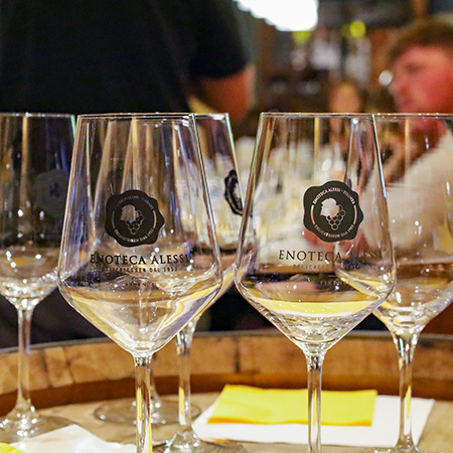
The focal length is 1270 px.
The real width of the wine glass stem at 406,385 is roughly 8 mm.
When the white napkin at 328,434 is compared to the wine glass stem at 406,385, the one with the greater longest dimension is the white napkin.
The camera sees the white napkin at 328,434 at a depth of 931 mm.
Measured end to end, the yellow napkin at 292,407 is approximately 122 mm.
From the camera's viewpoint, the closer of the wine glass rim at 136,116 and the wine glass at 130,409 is the wine glass rim.
